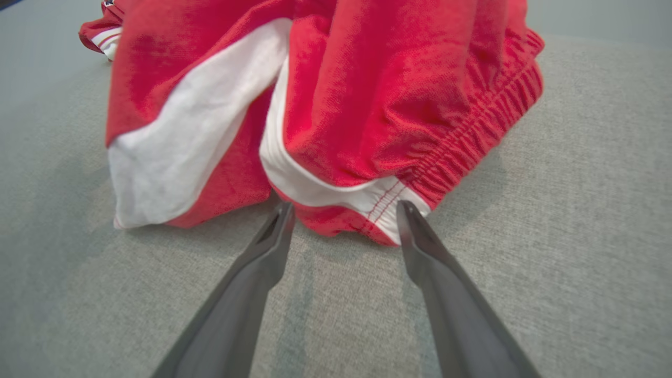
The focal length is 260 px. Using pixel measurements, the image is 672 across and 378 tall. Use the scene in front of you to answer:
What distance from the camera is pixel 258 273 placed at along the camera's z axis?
0.076 metres

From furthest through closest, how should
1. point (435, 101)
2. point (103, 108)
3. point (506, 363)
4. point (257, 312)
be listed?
1. point (103, 108)
2. point (435, 101)
3. point (257, 312)
4. point (506, 363)

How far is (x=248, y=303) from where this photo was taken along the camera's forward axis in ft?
0.223

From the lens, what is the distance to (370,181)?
0.108 metres

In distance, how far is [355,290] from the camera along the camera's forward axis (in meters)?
0.112

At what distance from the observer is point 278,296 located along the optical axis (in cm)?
11.7

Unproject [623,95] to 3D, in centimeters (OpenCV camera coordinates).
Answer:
(19.4, -6.2, 16.4)

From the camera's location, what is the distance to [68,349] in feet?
0.391

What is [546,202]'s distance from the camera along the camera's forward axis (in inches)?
4.81

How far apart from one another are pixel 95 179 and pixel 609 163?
339 mm

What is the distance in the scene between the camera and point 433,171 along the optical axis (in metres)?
0.108

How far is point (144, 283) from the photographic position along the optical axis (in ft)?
0.438

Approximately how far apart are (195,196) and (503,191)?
15.4 centimetres

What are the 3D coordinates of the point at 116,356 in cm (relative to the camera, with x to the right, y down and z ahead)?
(-10.1, 7.9, 11.3)

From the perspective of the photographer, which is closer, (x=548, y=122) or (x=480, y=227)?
(x=480, y=227)

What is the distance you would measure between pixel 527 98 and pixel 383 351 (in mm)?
120

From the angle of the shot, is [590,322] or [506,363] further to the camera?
[590,322]

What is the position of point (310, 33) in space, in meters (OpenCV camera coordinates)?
(-0.010, -0.062, 0.104)

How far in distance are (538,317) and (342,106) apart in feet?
0.358

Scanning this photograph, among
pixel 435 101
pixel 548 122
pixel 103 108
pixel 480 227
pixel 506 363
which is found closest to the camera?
pixel 506 363

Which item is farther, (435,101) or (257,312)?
(435,101)

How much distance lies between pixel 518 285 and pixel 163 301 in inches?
6.39

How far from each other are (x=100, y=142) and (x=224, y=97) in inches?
8.05
